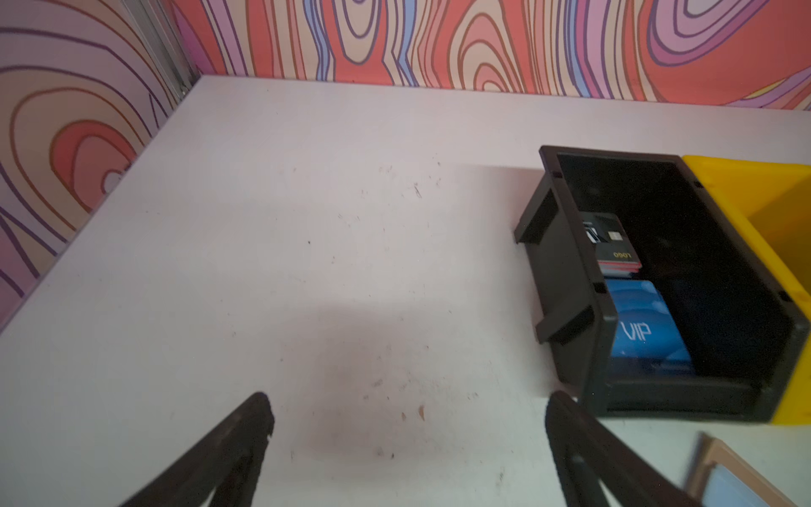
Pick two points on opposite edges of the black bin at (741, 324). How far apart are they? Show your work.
Real size ≈ 18.7 cm
Edges: (657, 416), (666, 155)
Size in the image = √((666 − 657)² + (416 − 155)²) = 261 px
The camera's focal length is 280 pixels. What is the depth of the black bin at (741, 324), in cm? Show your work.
Depth = focal length × real size ÷ size in the image = 280 × 18.7 ÷ 261 = 20.1 cm
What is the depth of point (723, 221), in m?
0.199
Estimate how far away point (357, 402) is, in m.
0.194
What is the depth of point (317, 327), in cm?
22.0
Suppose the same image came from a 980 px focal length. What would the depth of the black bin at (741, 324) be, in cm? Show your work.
Depth = focal length × real size ÷ size in the image = 980 × 18.7 ÷ 261 = 70.2 cm
